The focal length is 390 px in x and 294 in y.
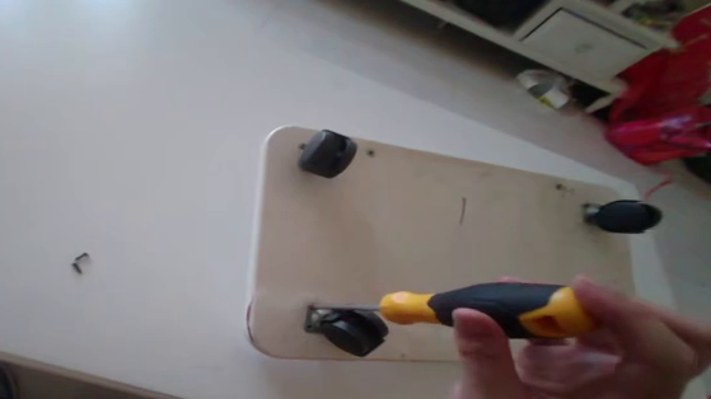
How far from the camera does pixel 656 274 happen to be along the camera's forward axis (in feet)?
4.550

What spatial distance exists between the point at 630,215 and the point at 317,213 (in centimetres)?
36.0

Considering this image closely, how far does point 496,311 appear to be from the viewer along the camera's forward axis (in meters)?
0.189

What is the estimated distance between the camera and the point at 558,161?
0.932 meters

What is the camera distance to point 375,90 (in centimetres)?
143.0

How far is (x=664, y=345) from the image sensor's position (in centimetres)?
16.3

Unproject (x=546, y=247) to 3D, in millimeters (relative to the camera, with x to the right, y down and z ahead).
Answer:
(199, 76, 512)

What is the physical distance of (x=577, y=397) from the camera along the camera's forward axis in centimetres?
18.2

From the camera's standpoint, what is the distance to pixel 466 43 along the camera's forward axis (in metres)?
2.095

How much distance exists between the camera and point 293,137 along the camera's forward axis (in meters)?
0.394

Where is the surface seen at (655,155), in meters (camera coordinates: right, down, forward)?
(1.218, -0.202, 2.247)

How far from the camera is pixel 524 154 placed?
90.4 cm

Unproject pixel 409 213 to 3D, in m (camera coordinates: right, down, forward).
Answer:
(0.049, 0.021, 0.433)
